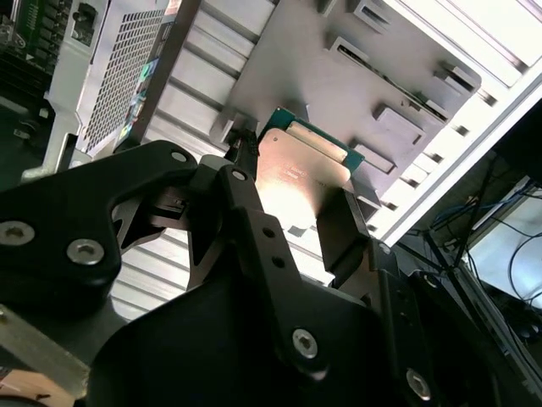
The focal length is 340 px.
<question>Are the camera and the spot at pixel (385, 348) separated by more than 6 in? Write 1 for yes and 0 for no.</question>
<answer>0</answer>
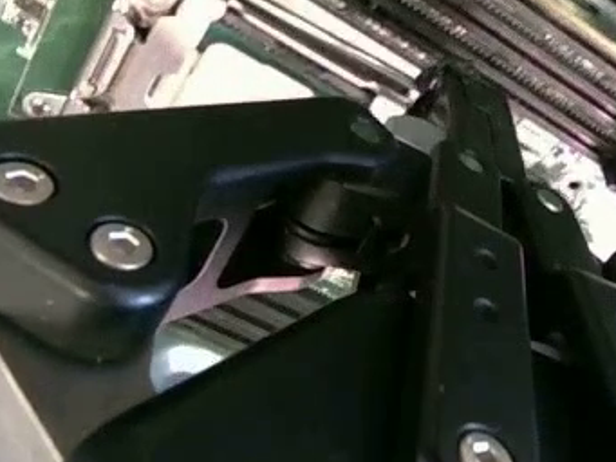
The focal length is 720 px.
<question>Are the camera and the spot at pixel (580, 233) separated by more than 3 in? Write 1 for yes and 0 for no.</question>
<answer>1</answer>
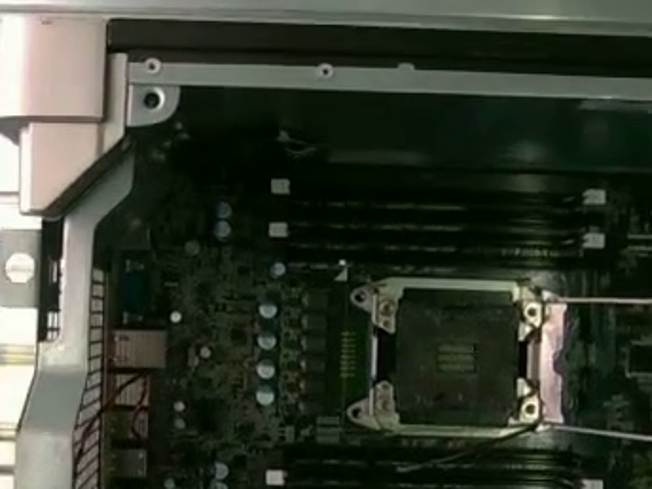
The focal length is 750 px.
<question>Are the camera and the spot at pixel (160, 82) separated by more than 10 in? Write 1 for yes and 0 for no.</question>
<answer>0</answer>
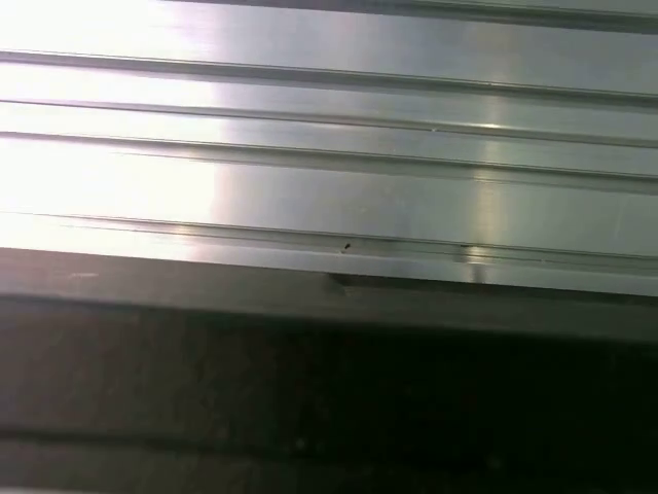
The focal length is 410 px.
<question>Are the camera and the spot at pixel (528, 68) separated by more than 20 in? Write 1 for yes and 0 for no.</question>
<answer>0</answer>
